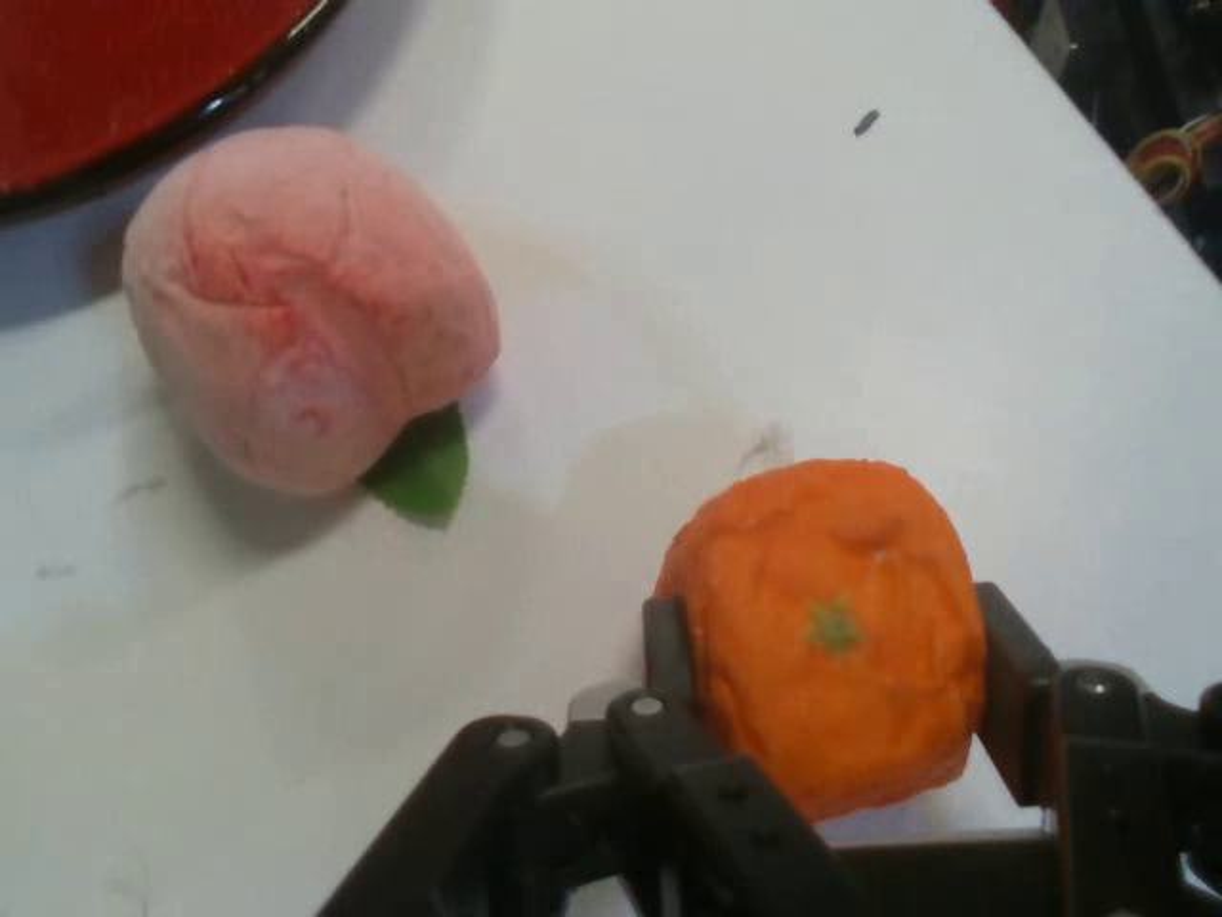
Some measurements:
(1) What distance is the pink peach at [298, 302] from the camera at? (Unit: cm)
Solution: roughly 20.9 centimeters
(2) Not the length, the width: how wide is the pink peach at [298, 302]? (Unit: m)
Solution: roughly 0.062 meters
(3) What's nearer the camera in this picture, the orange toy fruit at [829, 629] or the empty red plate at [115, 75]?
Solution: the orange toy fruit
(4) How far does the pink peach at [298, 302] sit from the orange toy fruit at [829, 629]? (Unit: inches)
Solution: roughly 4.4 inches
